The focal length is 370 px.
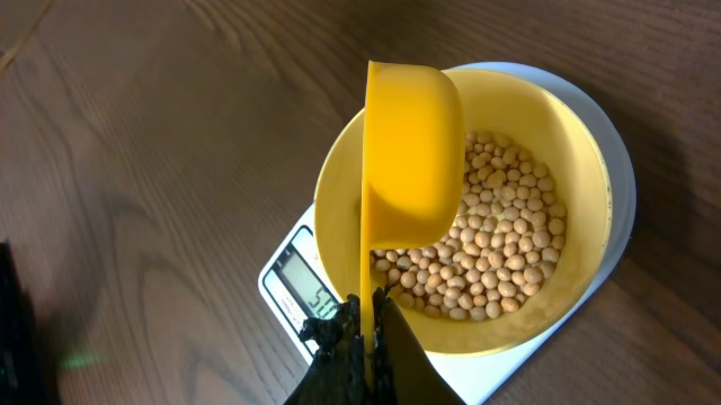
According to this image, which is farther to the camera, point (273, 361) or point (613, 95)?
point (273, 361)

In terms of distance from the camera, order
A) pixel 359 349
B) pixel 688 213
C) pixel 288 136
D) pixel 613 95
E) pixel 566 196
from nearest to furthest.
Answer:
1. pixel 359 349
2. pixel 566 196
3. pixel 688 213
4. pixel 613 95
5. pixel 288 136

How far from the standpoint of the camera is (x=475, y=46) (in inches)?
10.01

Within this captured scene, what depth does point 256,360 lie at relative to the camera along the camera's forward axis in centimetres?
26.3

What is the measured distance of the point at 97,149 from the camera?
437 millimetres

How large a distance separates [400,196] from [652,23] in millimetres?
217

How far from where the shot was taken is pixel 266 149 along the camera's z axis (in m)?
0.32

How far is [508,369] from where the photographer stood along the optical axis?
176mm

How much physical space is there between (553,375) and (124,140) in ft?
1.52

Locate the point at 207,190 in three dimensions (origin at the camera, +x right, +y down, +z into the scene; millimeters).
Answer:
(-136, -9, 333)

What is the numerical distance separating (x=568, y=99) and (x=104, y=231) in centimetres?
43.5

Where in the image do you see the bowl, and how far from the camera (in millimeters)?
(586, 158), 134 millimeters

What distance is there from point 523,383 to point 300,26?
0.33 meters

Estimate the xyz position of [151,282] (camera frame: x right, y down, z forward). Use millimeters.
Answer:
(-189, 76, 334)

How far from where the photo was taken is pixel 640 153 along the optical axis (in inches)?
7.65

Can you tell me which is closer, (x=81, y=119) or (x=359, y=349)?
(x=359, y=349)

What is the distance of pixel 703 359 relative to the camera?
163mm

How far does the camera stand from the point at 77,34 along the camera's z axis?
550mm

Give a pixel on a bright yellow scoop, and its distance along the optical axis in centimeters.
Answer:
(411, 146), 10.0 centimeters
